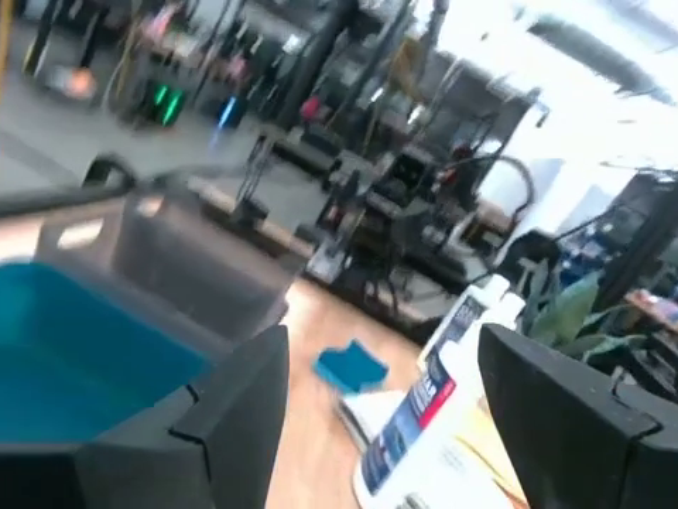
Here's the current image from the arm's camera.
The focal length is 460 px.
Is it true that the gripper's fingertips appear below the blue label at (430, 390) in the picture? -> No.
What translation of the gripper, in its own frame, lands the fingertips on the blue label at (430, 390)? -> 6.1 centimetres to the right, 16.4 centimetres down and 20.6 centimetres forward.
